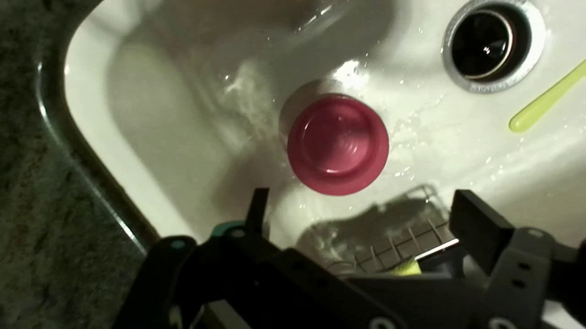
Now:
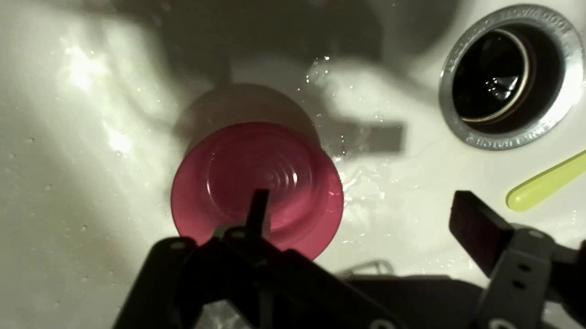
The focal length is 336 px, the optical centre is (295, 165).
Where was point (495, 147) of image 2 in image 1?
[493, 90]
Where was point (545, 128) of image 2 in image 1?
[527, 70]
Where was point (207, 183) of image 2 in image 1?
[304, 147]
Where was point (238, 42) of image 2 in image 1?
[310, 57]
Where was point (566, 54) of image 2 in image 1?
[527, 17]
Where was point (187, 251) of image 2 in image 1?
on the gripper
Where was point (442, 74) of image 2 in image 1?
[442, 50]
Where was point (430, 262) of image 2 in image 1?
[462, 180]
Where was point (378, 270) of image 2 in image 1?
[425, 192]
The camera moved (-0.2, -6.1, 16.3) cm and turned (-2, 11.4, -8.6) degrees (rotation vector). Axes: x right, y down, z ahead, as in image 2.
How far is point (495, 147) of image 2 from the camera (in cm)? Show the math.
Match in image 1: (493, 90)
Lens distortion: small
Without the rotation = (493, 90) rotated by (2, -11.4, 8.6) degrees = (421, 108)
Disparity in x = 421 − 495 = -74 px
Pixels from centre = 421 − 295 = 126 px
Depth = (focal length × move right − pixels from centre × move ahead) / disparity = (336 × (-0.2) − 126 × 16.3) / (-74) = (-67.2 − 2053.8) / (-74) = -2121 / (-74) = 28.7 cm
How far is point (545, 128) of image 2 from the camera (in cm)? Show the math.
Match in image 1: (527, 70)
Lens distortion: small
Without the rotation = (527, 70) rotated by (2, -11.4, 8.6) degrees = (451, 96)
Disparity in x = 451 − 545 = -94 px
Pixels from centre = 451 − 295 = 156 px
Depth = (focal length × move right − pixels from centre × move ahead) / disparity = (336 × (-0.2) − 156 × 16.3) / (-94) = (-67.2 − 2542.8) / (-94) = -2610 / (-94) = 27.8 cm
